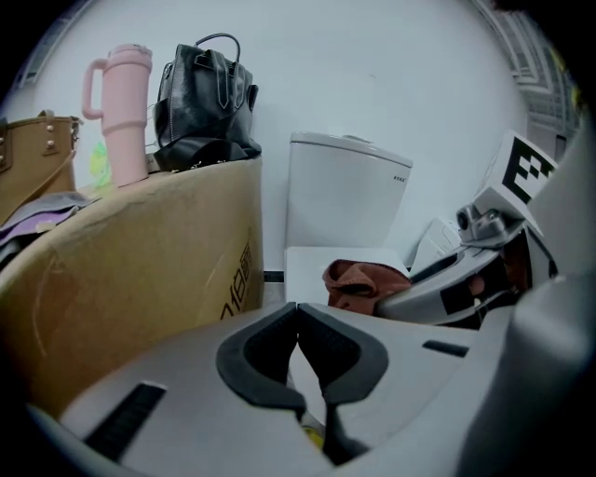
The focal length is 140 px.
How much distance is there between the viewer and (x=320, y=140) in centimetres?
27.7

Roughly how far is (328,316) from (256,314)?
47 mm

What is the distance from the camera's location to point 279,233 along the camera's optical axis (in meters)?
0.635

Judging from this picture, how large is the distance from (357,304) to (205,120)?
14.81 inches

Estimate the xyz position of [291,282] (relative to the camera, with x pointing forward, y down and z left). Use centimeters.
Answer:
(28.9, 9.7, 1.3)

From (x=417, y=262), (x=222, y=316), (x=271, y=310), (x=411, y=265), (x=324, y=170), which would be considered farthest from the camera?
(x=411, y=265)

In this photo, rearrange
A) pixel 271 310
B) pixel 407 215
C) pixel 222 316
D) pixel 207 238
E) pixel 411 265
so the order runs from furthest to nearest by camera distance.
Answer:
pixel 411 265, pixel 407 215, pixel 222 316, pixel 207 238, pixel 271 310

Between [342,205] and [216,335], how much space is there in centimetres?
37.4

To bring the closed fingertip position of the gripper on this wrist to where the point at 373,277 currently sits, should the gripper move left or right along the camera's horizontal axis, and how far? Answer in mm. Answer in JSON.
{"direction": "right", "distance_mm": 61}

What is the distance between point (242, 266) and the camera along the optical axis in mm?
302

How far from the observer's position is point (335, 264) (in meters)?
0.130

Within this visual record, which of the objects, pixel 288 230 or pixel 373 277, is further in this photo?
pixel 288 230

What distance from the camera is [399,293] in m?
0.090

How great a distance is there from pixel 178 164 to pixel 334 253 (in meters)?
0.370

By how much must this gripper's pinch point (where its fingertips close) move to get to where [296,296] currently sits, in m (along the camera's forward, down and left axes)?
(0.155, 0.065, 0.011)

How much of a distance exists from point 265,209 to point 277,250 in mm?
217

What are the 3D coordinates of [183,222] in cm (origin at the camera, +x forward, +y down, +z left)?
(9.5, -1.2, 9.2)

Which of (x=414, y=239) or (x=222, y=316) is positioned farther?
(x=414, y=239)

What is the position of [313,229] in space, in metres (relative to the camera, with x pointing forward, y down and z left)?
(0.399, -0.021, -0.044)

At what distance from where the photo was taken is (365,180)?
33.2 centimetres

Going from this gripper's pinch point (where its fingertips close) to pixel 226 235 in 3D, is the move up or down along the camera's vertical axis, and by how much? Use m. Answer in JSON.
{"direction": "up", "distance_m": 0.056}

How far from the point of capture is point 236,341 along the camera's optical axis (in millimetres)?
56

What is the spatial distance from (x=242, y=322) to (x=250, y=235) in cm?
33.1

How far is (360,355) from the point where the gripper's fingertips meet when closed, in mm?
66

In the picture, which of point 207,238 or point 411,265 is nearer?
point 207,238

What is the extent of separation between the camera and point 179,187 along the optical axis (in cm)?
8.2

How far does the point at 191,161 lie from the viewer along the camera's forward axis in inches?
5.32
